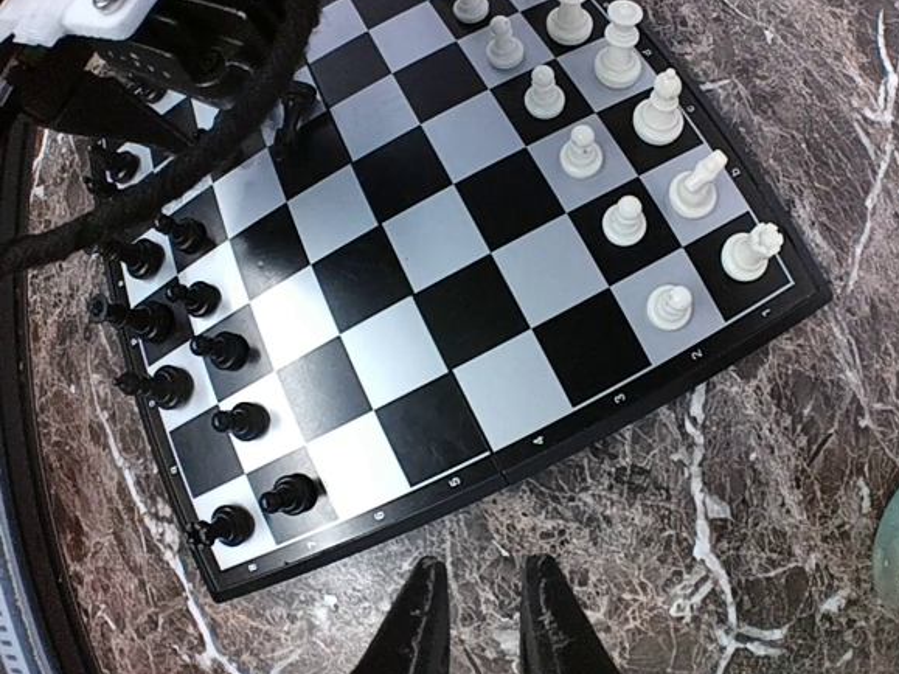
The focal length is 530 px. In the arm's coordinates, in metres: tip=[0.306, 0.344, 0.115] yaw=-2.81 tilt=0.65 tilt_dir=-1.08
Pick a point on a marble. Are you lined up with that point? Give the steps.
Marble: at (708, 533)
Where the gripper would land if lowered vertically: (518, 498)
Error right in the picture ≈ 0.074 m
Error up in the picture ≈ -0.017 m
Picture right, in the arm's axes = (cos(yaw), sin(yaw)) = (cos(-2.81), sin(-2.81)) = (-0.946, -0.326)
Picture up, in the arm's axes = (-sin(yaw), cos(yaw)) = (0.326, -0.946)
Move = error right × picture right + error up × picture up = 0.074 × (-0.946, -0.326) + (-0.017) × (0.326, -0.946) = (-0.076, -0.008) m
Target = tip + move = (0.306, 0.344) + (-0.076, -0.008) = (0.230, 0.336) m
Length of the move = √((-0.076)² + (-0.008)²) = 0.076 m
Lined up (within 0.02 m)? 0.076 ≥ 0.02, so no
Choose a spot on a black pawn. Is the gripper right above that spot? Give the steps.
Black pawn: at (295, 493)
Where the gripper would land if lowered vertically: (518, 498)
Error right in the picture ≈ -0.081 m
Error up in the picture ≈ 0.000 m
Picture right, in the arm's axes = (cos(yaw), sin(yaw)) = (cos(-2.81), sin(-2.81)) = (-0.946, -0.326)
Picture up, in the arm's axes = (-sin(yaw), cos(yaw)) = (0.326, -0.946)
Move = error right × picture right + error up × picture up = -0.081 × (-0.946, -0.326) + 0.000 × (0.326, -0.946) = (0.077, 0.026) m
Target = tip + move = (0.306, 0.344) + (0.077, 0.026) = (0.383, 0.370) m
Length of the move = √(0.077² + 0.026²) = 0.081 m
Lined up (within 0.02 m)? 0.081 ≥ 0.02, so no
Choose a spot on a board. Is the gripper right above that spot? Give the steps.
Board: at (437, 306)
Where the gripper would land if lowered vertically: (518, 498)
Error right in the picture ≈ -0.028 m
Error up in the picture ≈ 0.071 m
Picture right, in the arm's axes = (cos(yaw), sin(yaw)) = (cos(-2.81), sin(-2.81)) = (-0.946, -0.326)
Picture up, in the arm's axes = (-sin(yaw), cos(yaw)) = (0.326, -0.946)
Move = error right × picture right + error up × picture up = -0.028 × (-0.946, -0.326) + 0.071 × (0.326, -0.946) = (0.050, -0.058) m
Target = tip + move = (0.306, 0.344) + (0.050, -0.058) = (0.356, 0.286) m
Length of the move = √(0.050² + (-0.058)²) = 0.077 m
Lined up (within 0.02 m)? 0.077 ≥ 0.02, so no
